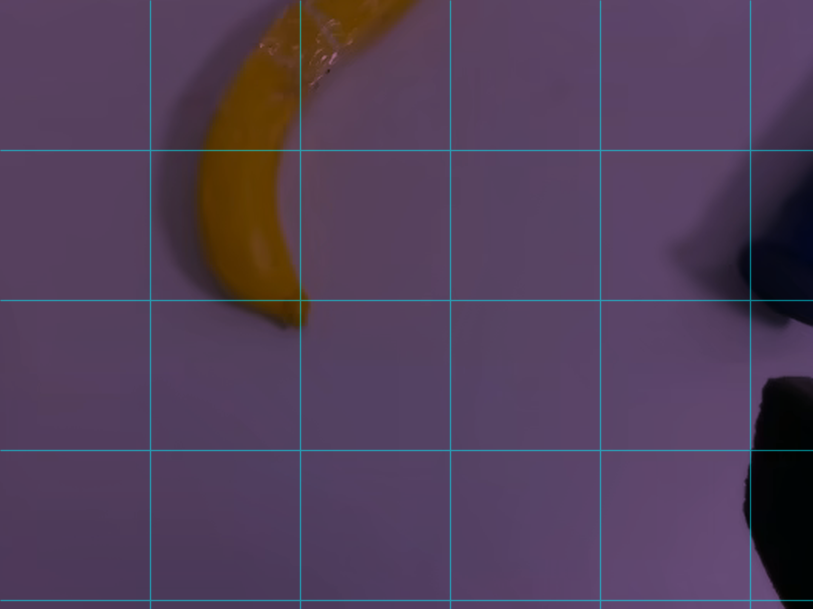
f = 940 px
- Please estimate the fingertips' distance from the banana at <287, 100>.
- 10.0 in
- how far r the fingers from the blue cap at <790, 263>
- 11.2 in
